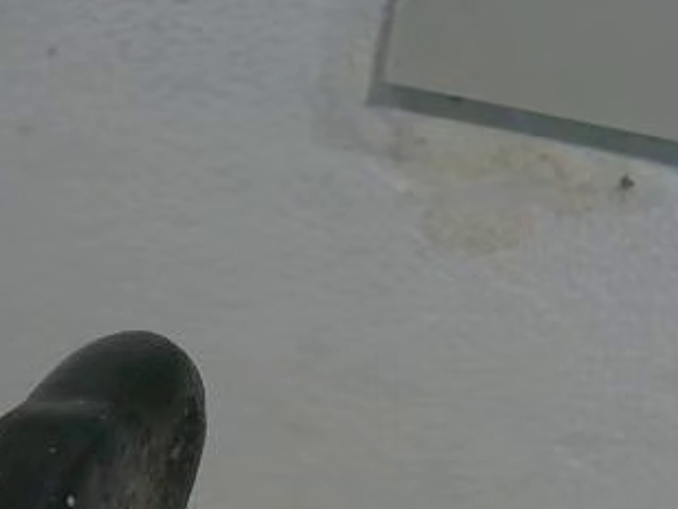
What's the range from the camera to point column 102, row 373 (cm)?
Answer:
Looks like 9.2cm.
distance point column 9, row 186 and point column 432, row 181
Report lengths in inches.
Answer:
Straight line: 6.0in.
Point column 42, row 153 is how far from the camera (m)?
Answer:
About 0.328m.
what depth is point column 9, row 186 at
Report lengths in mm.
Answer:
335mm or so.
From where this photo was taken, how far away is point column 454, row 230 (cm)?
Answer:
The camera is 32.4cm from point column 454, row 230.
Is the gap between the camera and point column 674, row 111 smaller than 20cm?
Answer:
No
